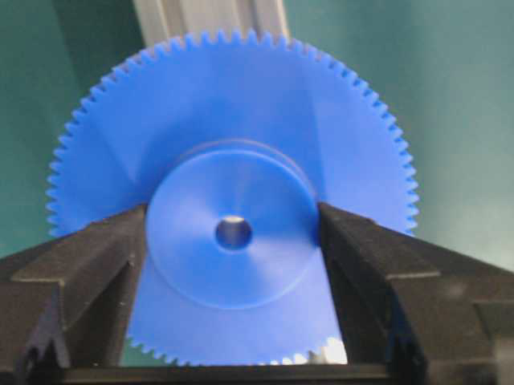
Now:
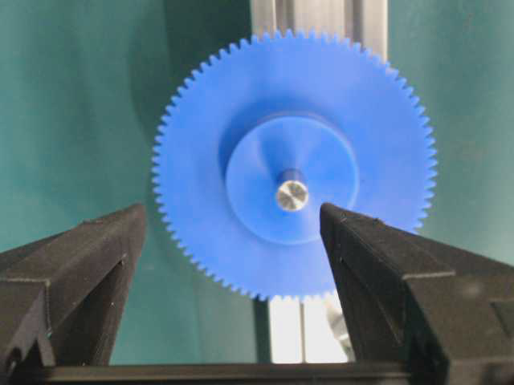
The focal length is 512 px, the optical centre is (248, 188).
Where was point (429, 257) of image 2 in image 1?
on the gripper
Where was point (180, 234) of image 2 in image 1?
hidden
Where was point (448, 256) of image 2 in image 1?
on the gripper
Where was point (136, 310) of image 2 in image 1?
hidden
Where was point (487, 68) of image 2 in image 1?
[412, 43]
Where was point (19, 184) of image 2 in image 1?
out of view
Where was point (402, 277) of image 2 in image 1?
on the gripper
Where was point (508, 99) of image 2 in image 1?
[441, 74]
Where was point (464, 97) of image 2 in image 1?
[392, 78]
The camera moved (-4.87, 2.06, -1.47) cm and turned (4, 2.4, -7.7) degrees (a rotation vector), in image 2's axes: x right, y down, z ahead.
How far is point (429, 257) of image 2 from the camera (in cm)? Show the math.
Match in image 1: it moves with the camera, so can't triangulate
Depth by eye ≈ 10.7 cm
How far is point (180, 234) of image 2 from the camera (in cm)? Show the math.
Match in image 1: hidden, so can't triangulate
Depth by eye ≈ 23.9 cm
